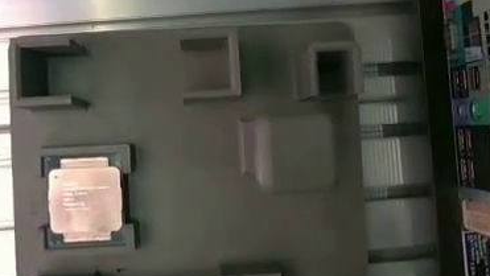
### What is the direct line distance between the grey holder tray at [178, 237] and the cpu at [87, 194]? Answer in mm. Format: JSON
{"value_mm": 62}

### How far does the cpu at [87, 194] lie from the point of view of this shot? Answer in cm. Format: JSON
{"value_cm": 30.9}

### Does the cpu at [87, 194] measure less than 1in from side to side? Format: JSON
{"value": false}

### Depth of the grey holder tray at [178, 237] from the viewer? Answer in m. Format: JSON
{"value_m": 0.324}

